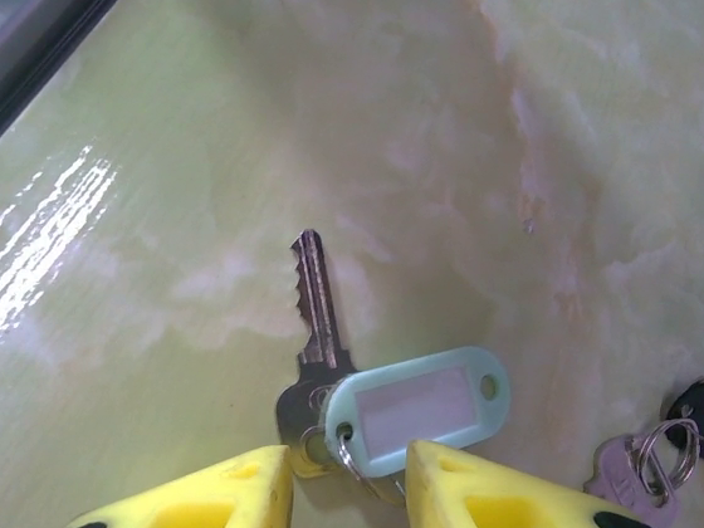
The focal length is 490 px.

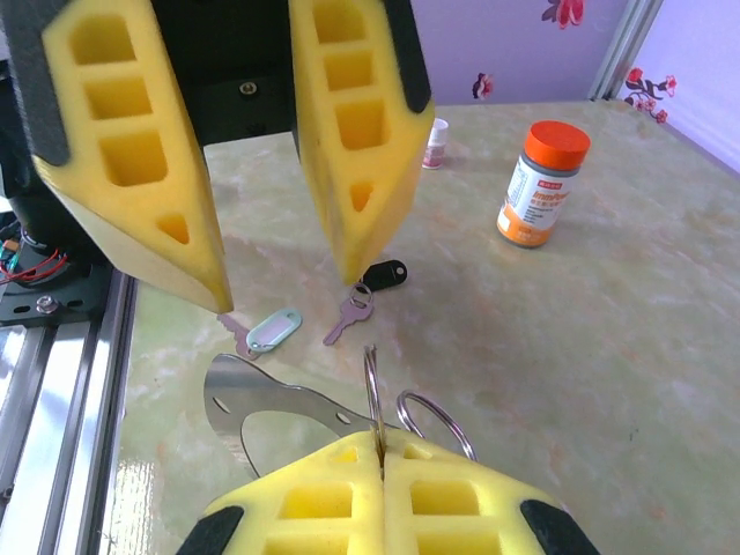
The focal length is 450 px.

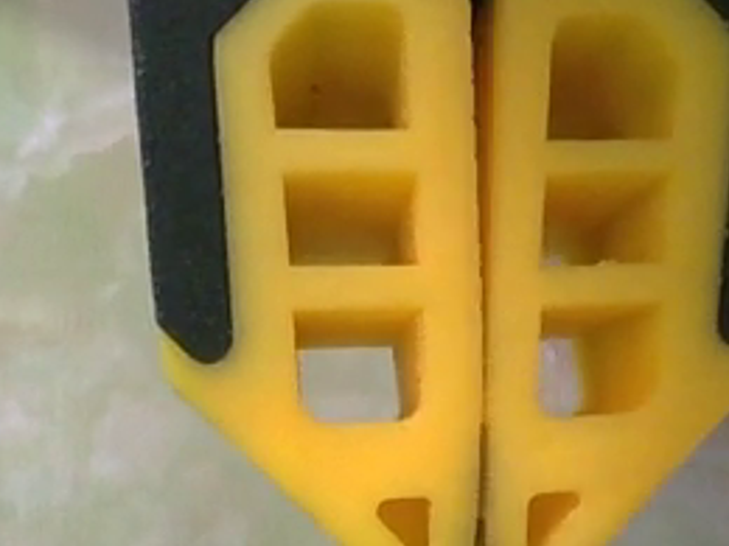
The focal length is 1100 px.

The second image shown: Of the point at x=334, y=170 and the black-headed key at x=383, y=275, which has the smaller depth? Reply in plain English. That would be the point at x=334, y=170.
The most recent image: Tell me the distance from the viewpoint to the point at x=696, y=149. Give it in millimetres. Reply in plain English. 87 mm from the camera.
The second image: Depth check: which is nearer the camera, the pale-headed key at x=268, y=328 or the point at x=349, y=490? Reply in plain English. The point at x=349, y=490 is nearer.
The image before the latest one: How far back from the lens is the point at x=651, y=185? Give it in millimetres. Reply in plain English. 546 mm or so.
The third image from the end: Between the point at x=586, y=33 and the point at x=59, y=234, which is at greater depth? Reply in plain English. My answer is the point at x=586, y=33.
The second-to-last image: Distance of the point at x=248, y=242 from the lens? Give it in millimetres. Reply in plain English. I'd say 413 mm.
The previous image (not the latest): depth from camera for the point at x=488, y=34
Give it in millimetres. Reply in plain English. About 685 mm.
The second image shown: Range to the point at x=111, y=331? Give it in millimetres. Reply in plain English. Looks like 334 mm.
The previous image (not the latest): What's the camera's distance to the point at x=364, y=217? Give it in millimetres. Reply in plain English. The depth is 91 mm.
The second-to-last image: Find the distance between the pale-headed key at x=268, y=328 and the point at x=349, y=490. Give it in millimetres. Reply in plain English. ~281 mm
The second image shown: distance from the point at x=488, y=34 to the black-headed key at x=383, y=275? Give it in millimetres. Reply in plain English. approx 507 mm
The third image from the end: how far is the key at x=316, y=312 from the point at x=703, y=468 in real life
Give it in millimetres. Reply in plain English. Looks like 122 mm.
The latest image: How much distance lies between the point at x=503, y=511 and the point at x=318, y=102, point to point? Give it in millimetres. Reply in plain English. It comes to 39 mm.
